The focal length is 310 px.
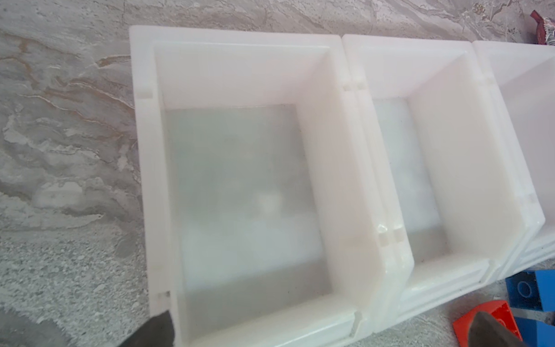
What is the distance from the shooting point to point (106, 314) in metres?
0.20

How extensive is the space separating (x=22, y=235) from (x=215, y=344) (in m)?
0.12

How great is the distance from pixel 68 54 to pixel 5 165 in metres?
0.08

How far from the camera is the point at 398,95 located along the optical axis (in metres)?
0.28

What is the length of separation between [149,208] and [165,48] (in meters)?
0.08

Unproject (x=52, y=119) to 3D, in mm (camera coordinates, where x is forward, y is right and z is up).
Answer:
(219, -142, 33)

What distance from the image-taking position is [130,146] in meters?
0.23

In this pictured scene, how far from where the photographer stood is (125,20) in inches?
9.63

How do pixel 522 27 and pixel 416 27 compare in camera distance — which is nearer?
pixel 416 27

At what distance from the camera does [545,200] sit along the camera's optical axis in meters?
0.28

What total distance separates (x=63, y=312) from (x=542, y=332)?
1.134ft

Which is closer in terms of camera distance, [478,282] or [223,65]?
[223,65]

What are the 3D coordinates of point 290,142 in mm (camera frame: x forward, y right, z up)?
(251, 12, 25)

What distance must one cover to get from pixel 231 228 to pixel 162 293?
88mm

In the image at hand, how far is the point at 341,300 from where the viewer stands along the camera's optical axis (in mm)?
212

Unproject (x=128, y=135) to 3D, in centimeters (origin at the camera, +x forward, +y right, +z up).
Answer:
(22.7, -10.0, 2.5)

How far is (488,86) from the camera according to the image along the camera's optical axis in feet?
0.71

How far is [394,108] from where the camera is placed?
0.936 feet

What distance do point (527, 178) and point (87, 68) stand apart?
0.32 meters

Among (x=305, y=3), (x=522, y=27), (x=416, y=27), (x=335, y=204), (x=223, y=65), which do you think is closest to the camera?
(x=223, y=65)

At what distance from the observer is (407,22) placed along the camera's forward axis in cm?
32.1

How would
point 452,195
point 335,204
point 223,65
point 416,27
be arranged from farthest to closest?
point 416,27 > point 452,195 > point 335,204 > point 223,65

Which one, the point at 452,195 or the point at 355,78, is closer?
the point at 355,78
